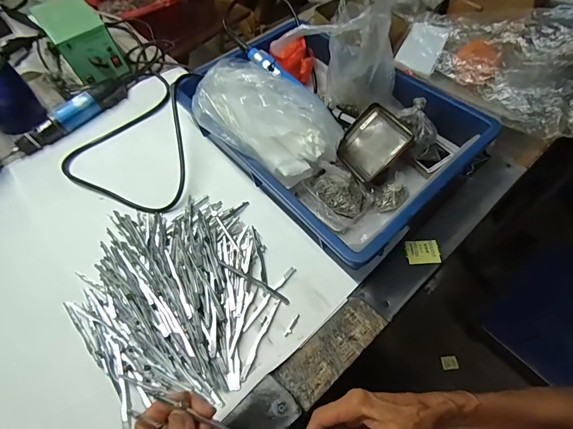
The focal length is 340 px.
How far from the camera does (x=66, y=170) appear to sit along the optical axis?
1.990ft

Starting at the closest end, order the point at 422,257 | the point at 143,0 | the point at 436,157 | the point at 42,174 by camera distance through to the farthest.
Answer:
the point at 422,257, the point at 436,157, the point at 42,174, the point at 143,0

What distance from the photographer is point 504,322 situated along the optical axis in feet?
3.22

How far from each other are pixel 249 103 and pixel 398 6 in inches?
19.89

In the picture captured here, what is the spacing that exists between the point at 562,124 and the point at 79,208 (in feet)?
2.47

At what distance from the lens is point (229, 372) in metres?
0.39

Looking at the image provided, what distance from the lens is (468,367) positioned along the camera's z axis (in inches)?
38.31

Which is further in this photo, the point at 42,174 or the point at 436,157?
the point at 42,174

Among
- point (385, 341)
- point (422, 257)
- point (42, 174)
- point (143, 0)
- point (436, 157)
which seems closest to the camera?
point (422, 257)

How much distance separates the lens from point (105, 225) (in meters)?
0.54

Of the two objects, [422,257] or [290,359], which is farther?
[422,257]

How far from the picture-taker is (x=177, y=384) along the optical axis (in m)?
0.39

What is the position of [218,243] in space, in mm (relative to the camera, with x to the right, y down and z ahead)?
(-91, 41, 476)

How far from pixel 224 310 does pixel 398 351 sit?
0.80 m

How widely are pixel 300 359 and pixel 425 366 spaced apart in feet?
2.58

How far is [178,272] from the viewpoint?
454 mm

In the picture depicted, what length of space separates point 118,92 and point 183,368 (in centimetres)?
54.0

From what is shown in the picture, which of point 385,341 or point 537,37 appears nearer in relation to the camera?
point 537,37

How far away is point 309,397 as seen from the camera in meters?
0.37

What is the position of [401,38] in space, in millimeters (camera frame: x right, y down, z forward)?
(224, -337, 669)

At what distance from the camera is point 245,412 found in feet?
1.20

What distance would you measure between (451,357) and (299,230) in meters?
0.81

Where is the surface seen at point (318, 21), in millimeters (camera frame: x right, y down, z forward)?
(67, -385, 713)
